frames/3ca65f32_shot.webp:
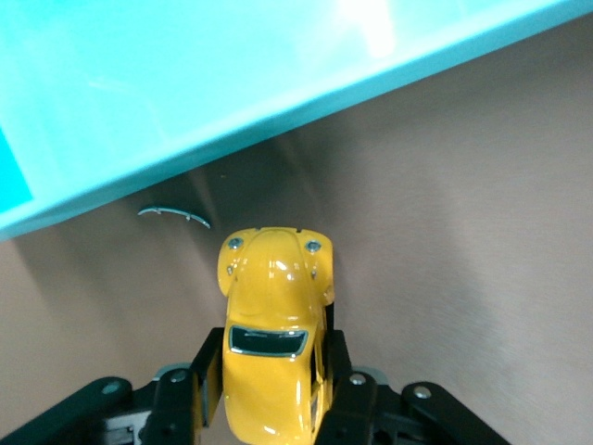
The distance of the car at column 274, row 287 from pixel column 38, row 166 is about 6.5 inches.
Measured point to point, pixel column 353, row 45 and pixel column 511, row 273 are 5.2 inches apart.
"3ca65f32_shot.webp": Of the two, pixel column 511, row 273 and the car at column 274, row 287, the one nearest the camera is the car at column 274, row 287.
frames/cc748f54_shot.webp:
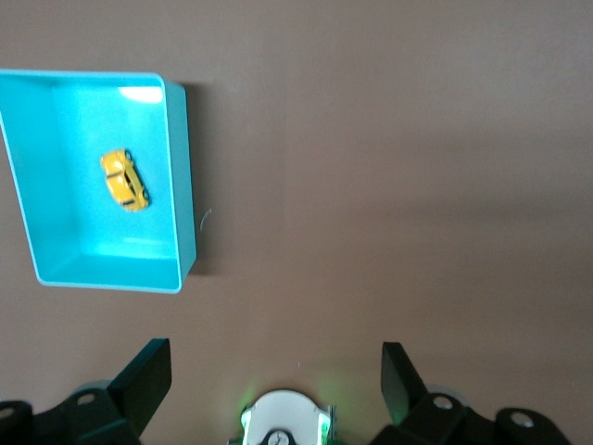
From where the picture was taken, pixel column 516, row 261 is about 24.4 inches away.
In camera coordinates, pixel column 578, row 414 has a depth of 28.2 inches.
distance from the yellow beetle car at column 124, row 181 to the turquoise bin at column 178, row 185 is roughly 4.4 inches
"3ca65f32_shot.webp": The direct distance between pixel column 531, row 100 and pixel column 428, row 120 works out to 1.7 inches.
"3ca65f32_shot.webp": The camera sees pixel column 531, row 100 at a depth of 6.2 inches.
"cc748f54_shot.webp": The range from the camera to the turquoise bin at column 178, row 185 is 21.4 inches.
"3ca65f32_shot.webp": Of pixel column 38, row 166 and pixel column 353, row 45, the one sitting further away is pixel column 38, row 166.
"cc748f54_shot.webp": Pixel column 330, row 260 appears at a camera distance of 25.3 inches.
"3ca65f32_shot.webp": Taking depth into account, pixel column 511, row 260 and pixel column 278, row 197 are 4.6 inches apart.
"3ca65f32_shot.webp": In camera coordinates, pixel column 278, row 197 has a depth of 7.3 inches.
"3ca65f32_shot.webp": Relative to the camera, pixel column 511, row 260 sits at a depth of 6.8 inches.
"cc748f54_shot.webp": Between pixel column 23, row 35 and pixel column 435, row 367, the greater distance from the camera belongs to pixel column 435, row 367.
